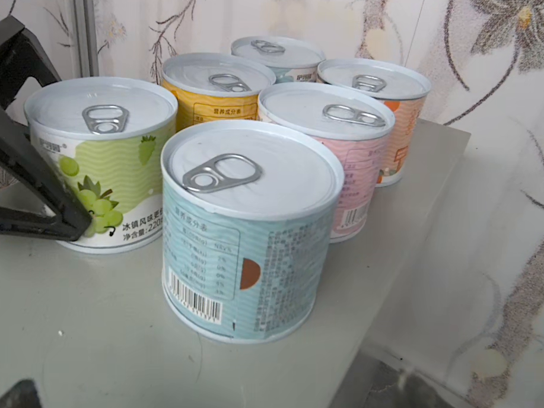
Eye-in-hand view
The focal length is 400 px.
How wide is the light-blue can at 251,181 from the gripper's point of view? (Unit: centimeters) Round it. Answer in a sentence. Measured across, the light-blue can at 251,181 comes to 6 cm.
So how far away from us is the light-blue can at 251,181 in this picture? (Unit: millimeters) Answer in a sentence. Measured from the camera, the light-blue can at 251,181 is 158 mm away.
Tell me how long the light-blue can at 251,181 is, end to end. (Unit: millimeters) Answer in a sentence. The maximum extent of the light-blue can at 251,181 is roughly 96 mm.
